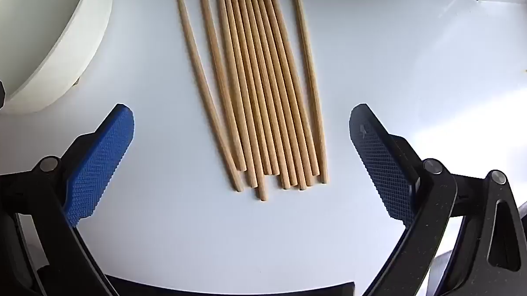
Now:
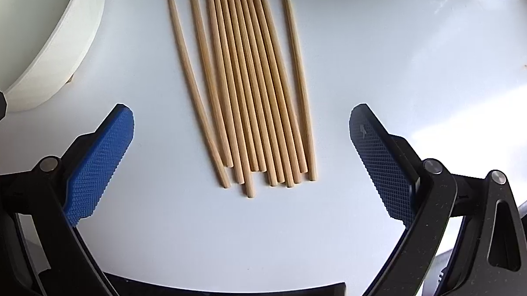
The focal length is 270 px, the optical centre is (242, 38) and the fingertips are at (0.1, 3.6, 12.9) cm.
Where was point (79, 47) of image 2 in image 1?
[86, 48]
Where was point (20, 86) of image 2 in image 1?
[25, 90]
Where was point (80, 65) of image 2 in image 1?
[87, 67]
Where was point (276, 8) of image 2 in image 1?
[288, 12]
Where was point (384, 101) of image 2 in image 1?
[389, 103]
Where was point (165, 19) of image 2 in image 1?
[175, 21]
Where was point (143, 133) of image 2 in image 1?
[152, 136]
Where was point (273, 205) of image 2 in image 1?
[284, 208]
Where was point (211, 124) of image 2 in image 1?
[224, 128]
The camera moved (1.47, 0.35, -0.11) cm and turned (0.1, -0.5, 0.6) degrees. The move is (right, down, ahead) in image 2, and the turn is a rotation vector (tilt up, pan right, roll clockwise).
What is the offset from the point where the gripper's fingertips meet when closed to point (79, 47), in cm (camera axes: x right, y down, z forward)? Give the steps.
In image 1: (86, 48)
Lens distortion: too large to triangulate
Depth by eye ≈ 25.2 cm
Right of the camera ≈ -17.4 cm
Down from the camera ≈ 0.9 cm
From the fingertips = (right, down, depth) - fingertips = (-17.4, 0.9, 25.2) - (0.1, 3.6, 12.9) = (-17.5, -2.7, 12.3) cm
Between the fingers? no
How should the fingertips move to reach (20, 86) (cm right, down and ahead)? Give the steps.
In image 1: (25, 90)
Lens distortion: too large to triangulate
Depth by eye ≈ 18.7 cm
Right of the camera ≈ -20.9 cm
Down from the camera ≈ 4.6 cm
From the fingertips = (right, down, depth) - fingertips = (-20.9, 4.6, 18.7) - (0.1, 3.6, 12.9) = (-21.0, 1.0, 5.8) cm
Between the fingers? no
